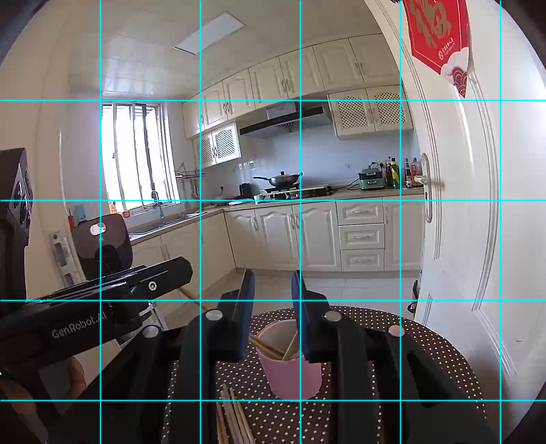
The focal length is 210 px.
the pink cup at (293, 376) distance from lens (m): 0.2
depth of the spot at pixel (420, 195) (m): 1.4
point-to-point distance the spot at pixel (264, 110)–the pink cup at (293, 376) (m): 2.3
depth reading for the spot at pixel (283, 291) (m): 1.9
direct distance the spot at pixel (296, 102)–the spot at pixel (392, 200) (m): 1.3
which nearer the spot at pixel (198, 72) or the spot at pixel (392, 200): spot at pixel (392, 200)
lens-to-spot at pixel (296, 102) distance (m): 1.9
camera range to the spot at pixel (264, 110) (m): 2.0
